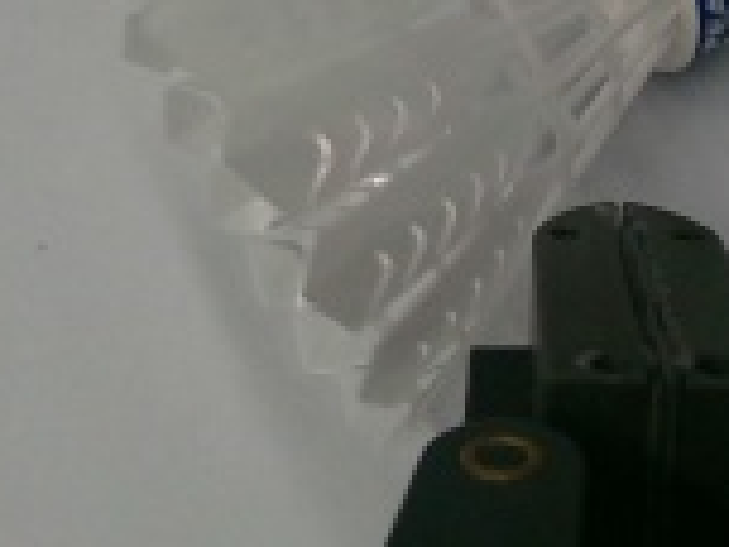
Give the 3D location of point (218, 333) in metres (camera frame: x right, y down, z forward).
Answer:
(-0.020, 0.008, 0.149)

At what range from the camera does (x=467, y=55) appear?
0.117 m

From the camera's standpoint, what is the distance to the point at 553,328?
3.15 inches

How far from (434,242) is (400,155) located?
0.42 inches

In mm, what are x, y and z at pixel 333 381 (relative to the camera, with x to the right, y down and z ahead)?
(-3, 13, 128)

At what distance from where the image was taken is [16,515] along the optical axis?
0.152 m

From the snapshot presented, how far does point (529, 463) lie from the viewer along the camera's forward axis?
0.223 feet

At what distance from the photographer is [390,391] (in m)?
0.120

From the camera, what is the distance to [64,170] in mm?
172

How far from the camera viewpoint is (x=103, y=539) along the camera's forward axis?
145 mm

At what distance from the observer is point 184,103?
0.536 ft

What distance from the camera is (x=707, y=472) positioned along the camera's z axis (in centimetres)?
7.2

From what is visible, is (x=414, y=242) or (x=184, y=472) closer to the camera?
(x=414, y=242)

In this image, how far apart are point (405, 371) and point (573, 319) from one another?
41 mm

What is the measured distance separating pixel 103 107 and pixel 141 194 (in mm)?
19

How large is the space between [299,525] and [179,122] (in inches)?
2.56

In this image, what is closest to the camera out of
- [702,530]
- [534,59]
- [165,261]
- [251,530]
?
[702,530]

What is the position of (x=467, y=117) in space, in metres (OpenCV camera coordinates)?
(0.012, -0.018, 0.117)

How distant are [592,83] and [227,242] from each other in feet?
0.210

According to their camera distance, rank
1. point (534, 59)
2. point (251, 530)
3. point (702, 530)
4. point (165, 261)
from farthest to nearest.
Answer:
point (165, 261), point (251, 530), point (534, 59), point (702, 530)

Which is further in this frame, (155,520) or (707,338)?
(155,520)

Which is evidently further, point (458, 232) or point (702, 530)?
point (458, 232)

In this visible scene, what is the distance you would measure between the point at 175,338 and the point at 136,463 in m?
0.017
